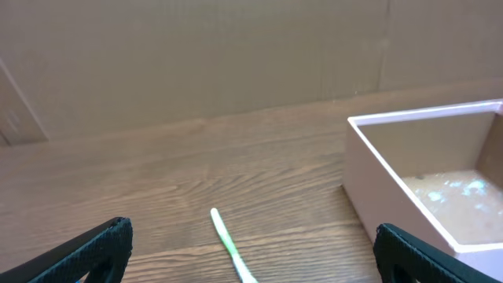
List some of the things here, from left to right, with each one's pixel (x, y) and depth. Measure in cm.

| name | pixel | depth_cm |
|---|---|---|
| white green stick | [241, 269] | 25.5 |
| white box | [435, 174] | 35.1 |

